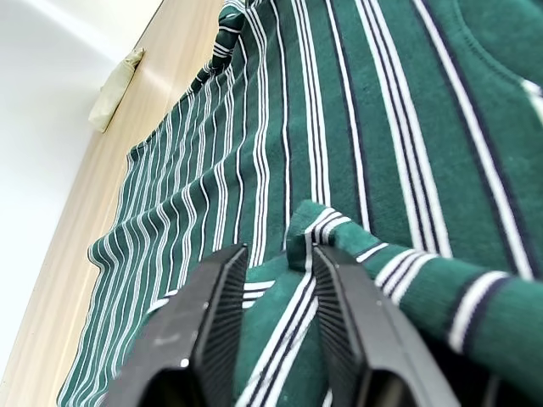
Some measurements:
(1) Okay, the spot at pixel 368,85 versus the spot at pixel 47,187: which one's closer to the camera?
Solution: The spot at pixel 368,85
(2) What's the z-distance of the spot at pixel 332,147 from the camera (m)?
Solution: 0.127 m
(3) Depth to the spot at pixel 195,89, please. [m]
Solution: 0.310 m
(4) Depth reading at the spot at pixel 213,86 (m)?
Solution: 0.281 m
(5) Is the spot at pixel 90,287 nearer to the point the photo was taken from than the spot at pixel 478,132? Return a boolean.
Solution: False
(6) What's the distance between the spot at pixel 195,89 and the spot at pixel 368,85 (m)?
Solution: 0.252 m
